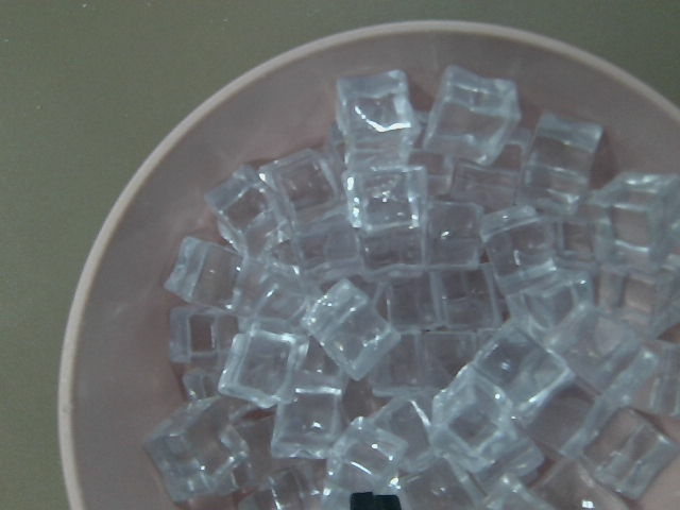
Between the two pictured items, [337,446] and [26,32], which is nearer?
[337,446]

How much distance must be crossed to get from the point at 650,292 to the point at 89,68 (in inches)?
10.40

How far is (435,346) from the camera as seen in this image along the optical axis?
0.564ft

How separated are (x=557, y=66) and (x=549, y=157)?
0.100ft

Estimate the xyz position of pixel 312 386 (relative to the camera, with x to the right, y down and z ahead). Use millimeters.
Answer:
(-9, 43, 166)

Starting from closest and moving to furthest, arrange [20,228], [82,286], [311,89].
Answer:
[82,286], [311,89], [20,228]

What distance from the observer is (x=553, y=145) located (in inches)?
6.44

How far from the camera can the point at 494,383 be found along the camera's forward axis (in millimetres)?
167

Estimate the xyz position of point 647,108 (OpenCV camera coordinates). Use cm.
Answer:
(9.0, -4.4, 14.4)

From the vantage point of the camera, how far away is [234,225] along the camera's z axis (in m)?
0.167

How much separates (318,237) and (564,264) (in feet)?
0.281

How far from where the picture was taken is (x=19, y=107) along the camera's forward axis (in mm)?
244

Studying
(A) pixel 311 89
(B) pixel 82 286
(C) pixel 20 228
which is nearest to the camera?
(B) pixel 82 286

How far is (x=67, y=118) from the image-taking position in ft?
0.797

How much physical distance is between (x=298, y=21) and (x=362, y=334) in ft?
0.555

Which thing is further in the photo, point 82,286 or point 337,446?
point 337,446

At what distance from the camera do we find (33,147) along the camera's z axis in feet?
0.790

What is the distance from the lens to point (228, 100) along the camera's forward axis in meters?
0.140

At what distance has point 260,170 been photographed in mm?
171

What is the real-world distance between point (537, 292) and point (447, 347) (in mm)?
36

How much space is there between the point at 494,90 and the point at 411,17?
0.115 metres

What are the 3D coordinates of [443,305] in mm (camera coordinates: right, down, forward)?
(36, 17, 173)

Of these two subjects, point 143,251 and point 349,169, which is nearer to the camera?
point 143,251
